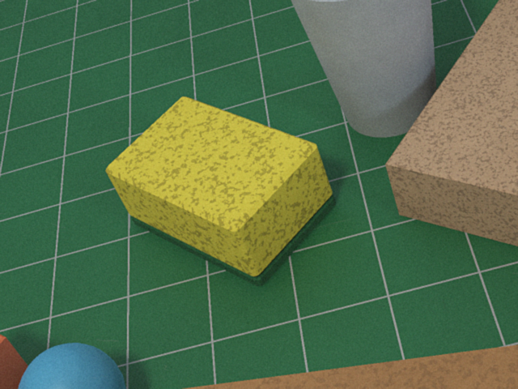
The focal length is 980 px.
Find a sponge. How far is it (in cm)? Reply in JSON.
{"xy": [223, 188], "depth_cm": 42.5}
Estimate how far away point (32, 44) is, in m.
0.636
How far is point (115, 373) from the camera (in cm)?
38.6
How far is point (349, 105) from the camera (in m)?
0.469
